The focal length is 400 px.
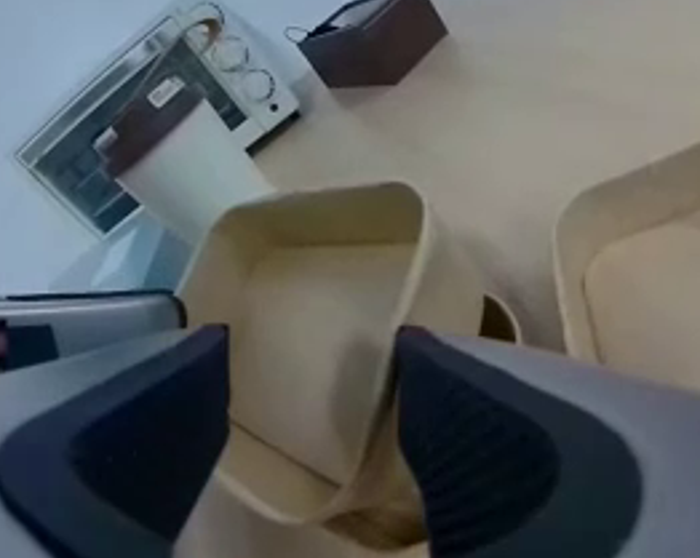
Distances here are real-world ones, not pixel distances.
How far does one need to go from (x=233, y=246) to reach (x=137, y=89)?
431 mm

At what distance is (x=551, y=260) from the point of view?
222 mm

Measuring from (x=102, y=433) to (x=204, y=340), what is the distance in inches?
1.63

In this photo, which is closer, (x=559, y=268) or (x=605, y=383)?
(x=605, y=383)

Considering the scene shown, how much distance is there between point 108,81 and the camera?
463 mm

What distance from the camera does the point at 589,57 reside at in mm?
290

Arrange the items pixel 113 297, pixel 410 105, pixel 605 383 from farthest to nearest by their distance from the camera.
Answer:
pixel 410 105 → pixel 113 297 → pixel 605 383

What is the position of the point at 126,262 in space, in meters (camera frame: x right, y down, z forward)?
(-0.262, -0.006, 0.446)

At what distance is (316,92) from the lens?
2.144 feet

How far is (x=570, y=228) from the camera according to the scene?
0.594ft

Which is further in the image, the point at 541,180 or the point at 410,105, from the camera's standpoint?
the point at 410,105

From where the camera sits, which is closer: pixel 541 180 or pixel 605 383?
pixel 605 383

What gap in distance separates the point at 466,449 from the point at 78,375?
0.275 ft

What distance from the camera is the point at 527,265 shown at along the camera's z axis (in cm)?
23.0

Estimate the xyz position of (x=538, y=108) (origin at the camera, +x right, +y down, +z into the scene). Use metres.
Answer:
(0.159, -0.130, 0.297)

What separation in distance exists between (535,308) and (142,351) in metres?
0.187

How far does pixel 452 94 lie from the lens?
387mm

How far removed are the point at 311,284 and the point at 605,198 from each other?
150 millimetres

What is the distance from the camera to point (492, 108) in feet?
1.093

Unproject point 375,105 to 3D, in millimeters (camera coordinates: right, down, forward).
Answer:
(36, -217, 479)

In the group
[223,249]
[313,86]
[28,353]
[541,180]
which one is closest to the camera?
[28,353]

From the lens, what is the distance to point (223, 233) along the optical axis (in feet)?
0.727

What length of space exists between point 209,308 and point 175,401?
14.8cm
